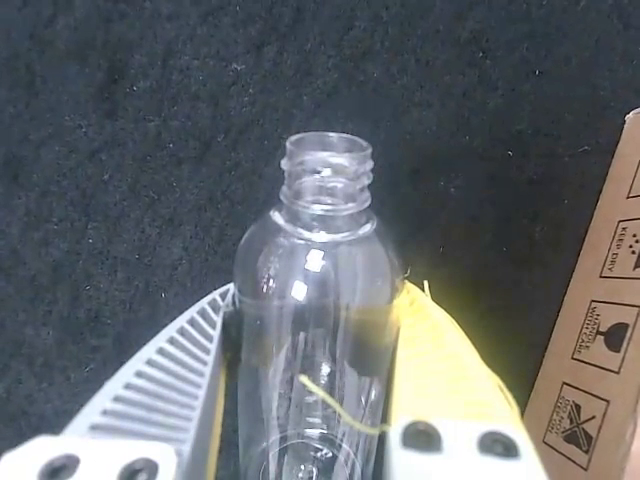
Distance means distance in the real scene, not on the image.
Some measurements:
d(the point at 140,465, the point at 48,291):
11.5 cm.
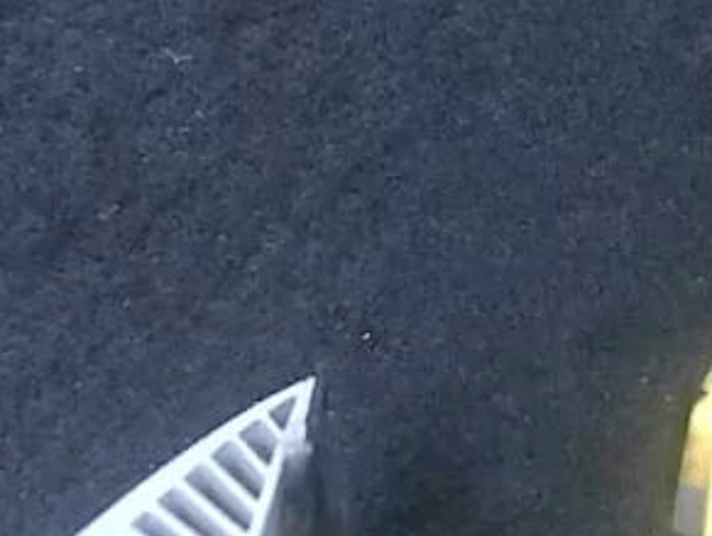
d(the point at 414,116, the point at 172,130):
3.9 cm.
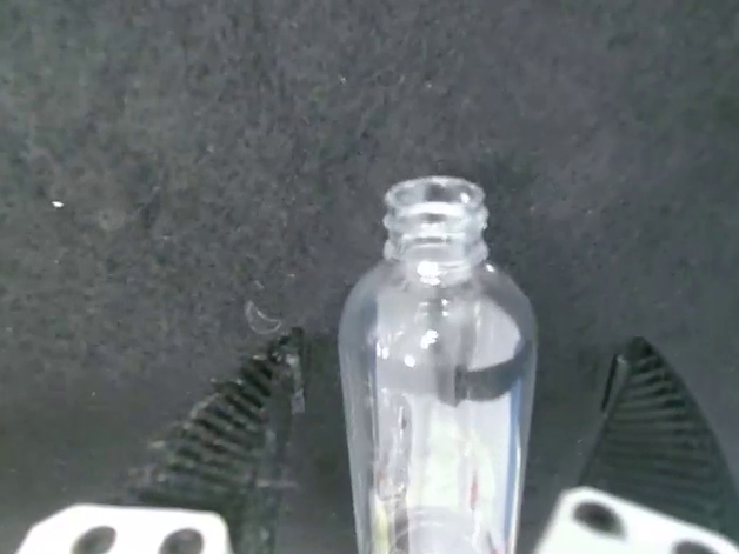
d(the point at 250,458, the point at 610,148):
9.8 cm.
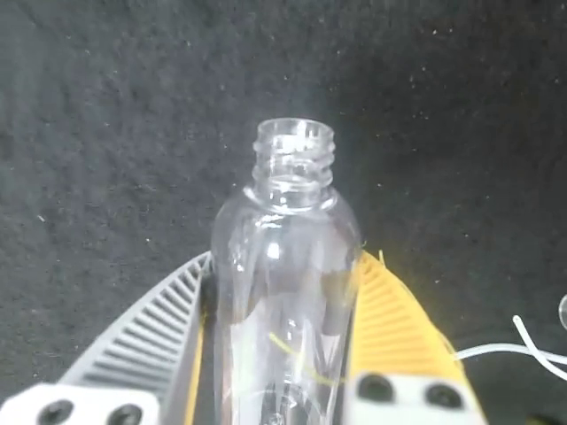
d(the point at 126,33, the point at 74,223):
8.3 cm.
